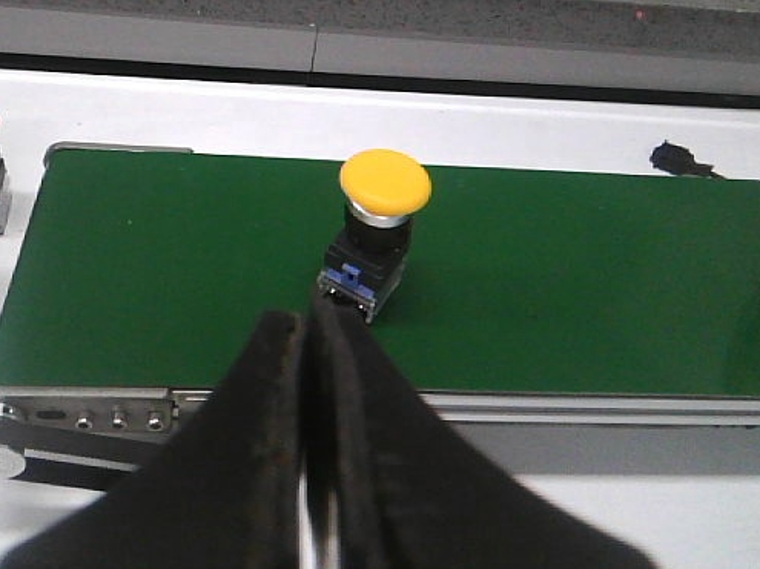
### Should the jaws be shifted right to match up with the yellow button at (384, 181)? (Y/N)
Y.

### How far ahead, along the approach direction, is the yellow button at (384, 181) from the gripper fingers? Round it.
~8 in.

